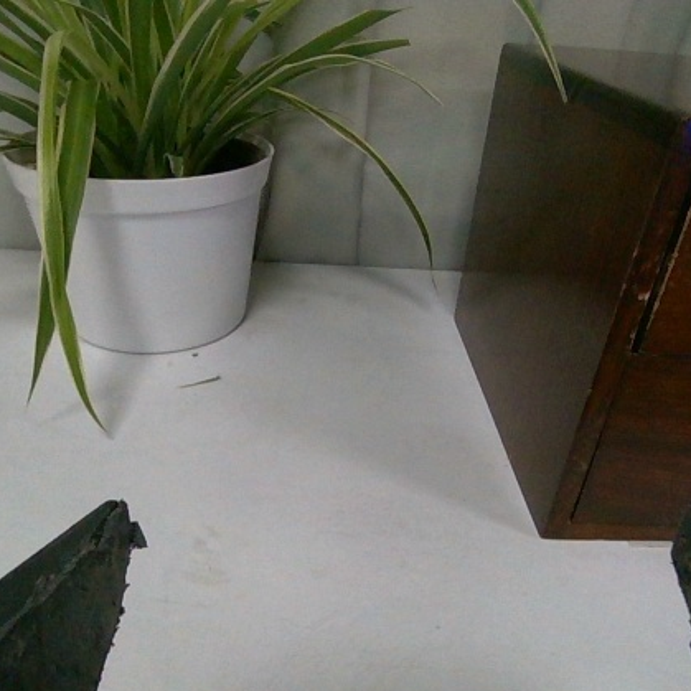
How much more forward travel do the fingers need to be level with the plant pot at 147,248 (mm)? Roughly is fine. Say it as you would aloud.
three hundred thirty-four millimetres

